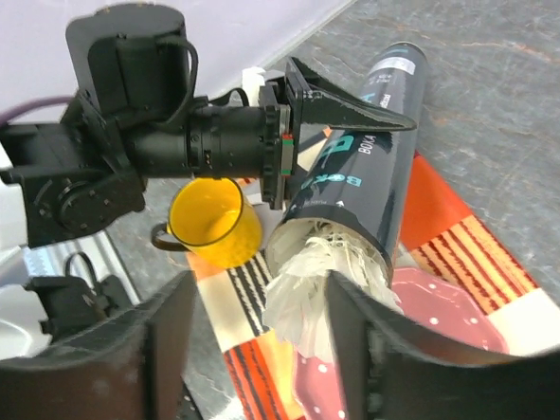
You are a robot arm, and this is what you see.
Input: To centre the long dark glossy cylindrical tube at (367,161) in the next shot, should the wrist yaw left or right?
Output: right
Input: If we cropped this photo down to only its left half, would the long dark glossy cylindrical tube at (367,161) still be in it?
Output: no
